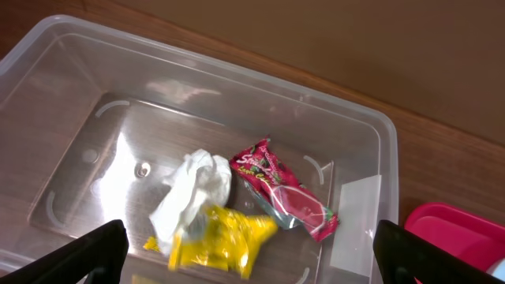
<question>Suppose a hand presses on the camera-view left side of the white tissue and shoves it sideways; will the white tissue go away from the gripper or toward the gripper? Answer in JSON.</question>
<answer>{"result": "toward the gripper"}</answer>
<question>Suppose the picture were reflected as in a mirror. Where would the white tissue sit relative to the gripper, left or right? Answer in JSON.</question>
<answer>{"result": "right"}</answer>
